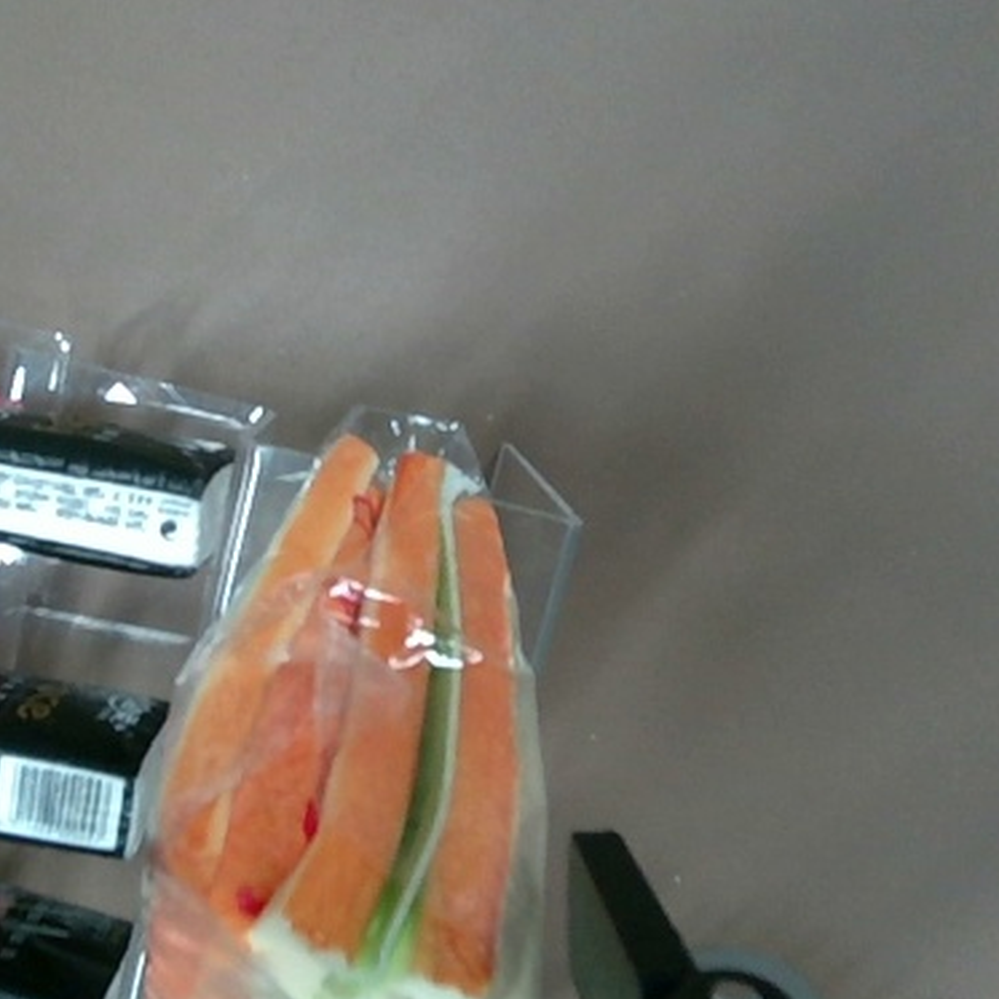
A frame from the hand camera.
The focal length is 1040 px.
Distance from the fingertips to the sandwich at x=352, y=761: 1.8 cm.
